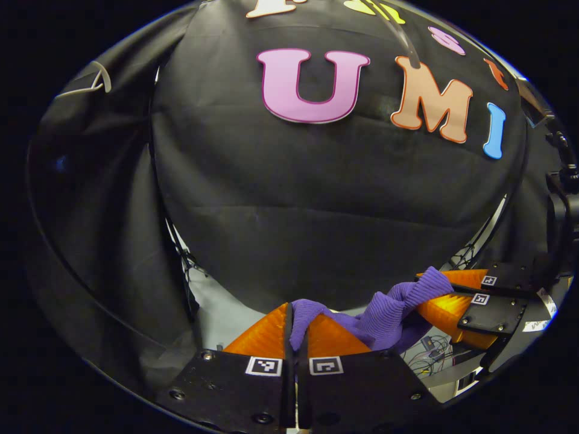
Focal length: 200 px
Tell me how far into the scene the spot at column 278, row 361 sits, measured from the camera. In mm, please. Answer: Along the camera's viewing axis, the spot at column 278, row 361 is 65 mm out.
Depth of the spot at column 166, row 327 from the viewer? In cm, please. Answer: Seen from the camera, the spot at column 166, row 327 lies at a depth of 48.1 cm.
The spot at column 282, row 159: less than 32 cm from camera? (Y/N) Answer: N
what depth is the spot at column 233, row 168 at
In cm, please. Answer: The range from the camera to the spot at column 233, row 168 is 50.2 cm.
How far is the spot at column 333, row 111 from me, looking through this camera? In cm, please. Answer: Measured from the camera, the spot at column 333, row 111 is 42.6 cm away.
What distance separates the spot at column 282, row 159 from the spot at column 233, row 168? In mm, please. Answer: The real-world distance between the spot at column 282, row 159 and the spot at column 233, row 168 is approximately 138 mm.
